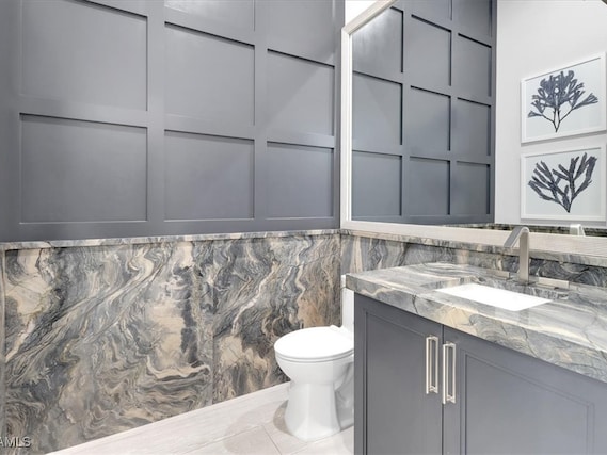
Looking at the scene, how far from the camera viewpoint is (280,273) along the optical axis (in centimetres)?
222

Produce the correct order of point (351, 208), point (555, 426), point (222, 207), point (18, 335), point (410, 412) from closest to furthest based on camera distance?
point (555, 426), point (410, 412), point (18, 335), point (222, 207), point (351, 208)

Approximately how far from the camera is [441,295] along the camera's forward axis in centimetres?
113

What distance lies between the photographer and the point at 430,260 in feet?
6.03

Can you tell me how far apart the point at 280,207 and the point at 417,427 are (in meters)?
1.44

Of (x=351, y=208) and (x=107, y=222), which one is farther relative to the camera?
(x=351, y=208)

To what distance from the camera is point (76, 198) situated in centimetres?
165

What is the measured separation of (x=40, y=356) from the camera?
5.16ft

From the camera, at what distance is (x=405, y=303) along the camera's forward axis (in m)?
1.16

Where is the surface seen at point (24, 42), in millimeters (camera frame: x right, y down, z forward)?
(-1276, -847, 1518)

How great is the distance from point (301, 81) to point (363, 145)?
0.60m

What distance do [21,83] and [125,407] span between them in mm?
1660

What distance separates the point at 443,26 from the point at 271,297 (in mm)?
1849

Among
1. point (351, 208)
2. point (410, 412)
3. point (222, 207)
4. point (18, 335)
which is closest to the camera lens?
point (410, 412)

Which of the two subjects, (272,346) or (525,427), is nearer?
(525,427)

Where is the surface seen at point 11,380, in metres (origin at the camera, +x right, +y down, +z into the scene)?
(-1.33, 0.70, 1.51)

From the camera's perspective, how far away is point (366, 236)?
2.25 meters

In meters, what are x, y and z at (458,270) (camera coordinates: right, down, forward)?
(0.71, 0.20, 1.56)

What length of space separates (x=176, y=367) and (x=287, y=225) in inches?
42.0

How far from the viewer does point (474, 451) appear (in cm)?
98

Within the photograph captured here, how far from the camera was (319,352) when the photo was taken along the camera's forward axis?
5.64 feet

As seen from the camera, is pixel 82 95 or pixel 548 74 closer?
pixel 548 74

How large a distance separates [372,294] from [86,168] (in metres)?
1.50
